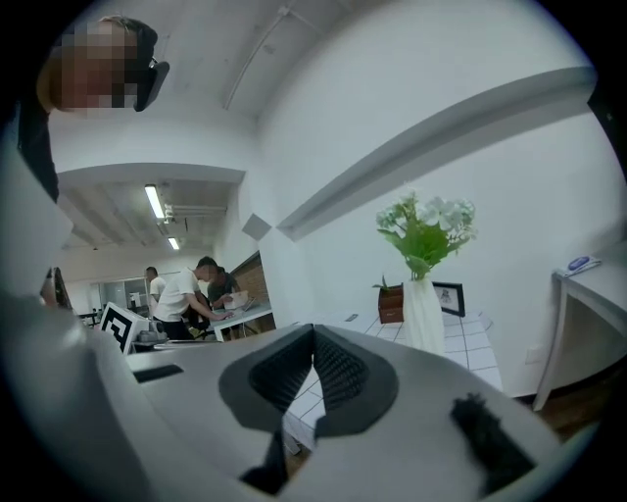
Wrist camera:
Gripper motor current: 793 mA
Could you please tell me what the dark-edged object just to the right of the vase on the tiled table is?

A small picture frame

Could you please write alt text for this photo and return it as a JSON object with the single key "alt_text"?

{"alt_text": "Fisheye view from a gripper facing a white vase of pale flowers on a tiled table, with people working at a table in the background."}

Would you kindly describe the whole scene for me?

A wide fisheye view shows a bright room with white walls, seen from behind a gripper with dark jaws. A vase of flowers, a brown container and a picture frame stand on a white tiled table. On the left, people are gathered around a table in the background, and someone with a blurred face is close to the camera at the upper left.

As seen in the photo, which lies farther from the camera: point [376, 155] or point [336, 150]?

Point [336, 150]

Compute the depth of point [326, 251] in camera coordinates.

About 1.028 m

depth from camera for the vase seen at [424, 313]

About 0.197 m

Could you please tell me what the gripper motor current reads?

The gripper motor current reads 793 mA.

